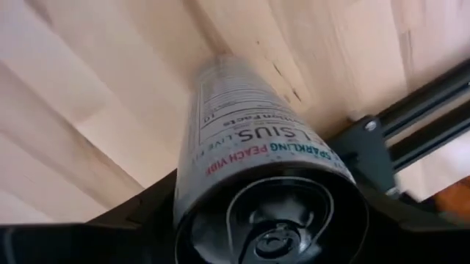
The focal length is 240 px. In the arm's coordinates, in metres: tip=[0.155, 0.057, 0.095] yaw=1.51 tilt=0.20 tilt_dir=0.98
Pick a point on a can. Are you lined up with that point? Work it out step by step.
Can: pixel (260, 167)
Spot straight below the gripper: (256, 173)
Error right in the image ~ -0.011 m
Error up in the image ~ 0.030 m
Image right, in the arm's axes = (cos(yaw), sin(yaw)) = (cos(1.51), sin(1.51)) = (0.061, 0.998)
Image up, in the arm's axes = (-sin(yaw), cos(yaw)) = (-0.998, 0.061)
Move = error right * image right + error up * image up = -0.011 * (0.061, 0.998) + 0.030 * (-0.998, 0.061) = (-0.031, -0.009) m
Target = tip + move = (0.155, 0.057) + (-0.031, -0.009) = (0.124, 0.048) m
Length of the move = sqrt((-0.031)**2 + (-0.009)**2) = 0.032 m
Lined up (within 0.02 m)? 0.032 >= 0.02, so no
